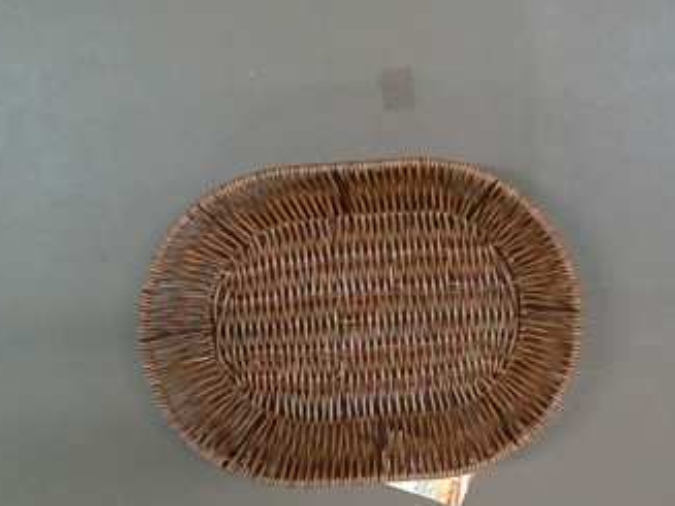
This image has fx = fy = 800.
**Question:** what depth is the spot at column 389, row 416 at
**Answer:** 57.7 cm

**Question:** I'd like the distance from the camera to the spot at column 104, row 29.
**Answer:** 59.0 cm

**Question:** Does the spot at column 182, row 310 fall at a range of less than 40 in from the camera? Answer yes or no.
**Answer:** yes

